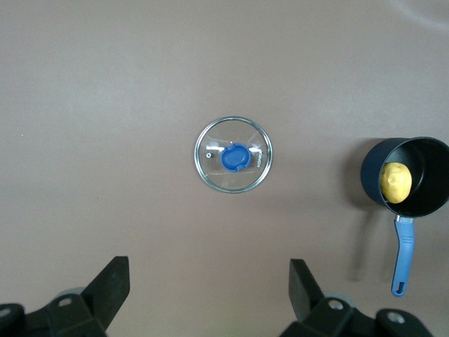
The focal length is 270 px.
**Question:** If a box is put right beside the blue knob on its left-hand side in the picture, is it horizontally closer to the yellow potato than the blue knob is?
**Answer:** no

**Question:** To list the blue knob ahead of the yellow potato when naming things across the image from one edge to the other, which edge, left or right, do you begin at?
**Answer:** left

